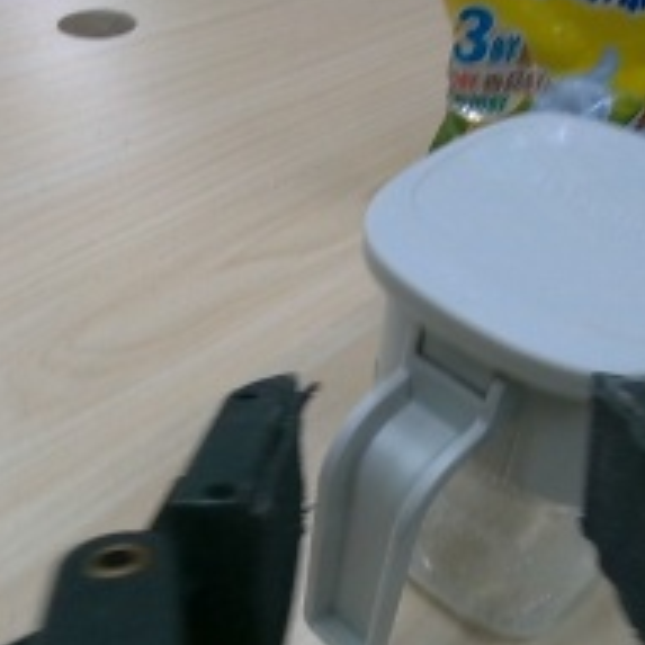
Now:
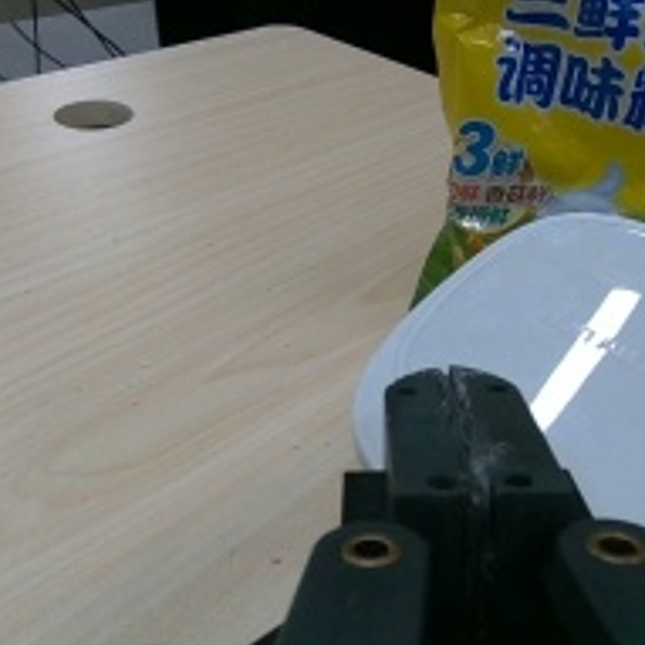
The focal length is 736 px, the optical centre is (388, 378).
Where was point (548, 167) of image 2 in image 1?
[546, 52]
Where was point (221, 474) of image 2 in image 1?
[234, 351]
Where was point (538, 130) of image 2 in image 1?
[536, 14]
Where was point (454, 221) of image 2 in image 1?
[454, 111]
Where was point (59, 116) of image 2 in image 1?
[62, 25]
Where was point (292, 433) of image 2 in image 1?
[300, 316]
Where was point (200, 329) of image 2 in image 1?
[211, 223]
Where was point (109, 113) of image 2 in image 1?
[113, 22]
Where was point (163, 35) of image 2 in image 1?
out of view
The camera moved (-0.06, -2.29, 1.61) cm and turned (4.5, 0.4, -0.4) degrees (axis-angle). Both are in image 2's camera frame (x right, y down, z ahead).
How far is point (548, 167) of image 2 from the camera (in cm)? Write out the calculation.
In image 1: (546, 52)
Lens distortion: small
With the camera's turn undone = (546, 52) rotated by (-4.5, -0.4, 0.4) degrees = (538, 120)
Parallax in y = 120 − 167 = -47 px
Pixels from centre = 120 − 378 = -258 px
Depth = (focal length × move down − pixels from centre × move ahead) / parallax = (736 × (-2.29) − (-258) × 1.61) / (-47) = (-1685.44 − (-415.38)) / (-47) = -1270.06 / (-47) = 27.0 cm
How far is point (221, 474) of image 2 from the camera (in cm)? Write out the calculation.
In image 1: (234, 351)
Lens distortion: small
With the camera's turn undone = (234, 351) rotated by (-4.5, -0.4, 0.4) degrees = (229, 408)
Parallax in y = 408 − 474 = -66 px
Pixels from centre = 408 − 378 = 30 px
Depth = (focal length × move down − pixels from centre × move ahead) / parallax = (736 × (-2.29) − 30 × 1.61) / (-66) = (-1685.44 − 48.3) / (-66) = -1733.74 / (-66) = 26.3 cm
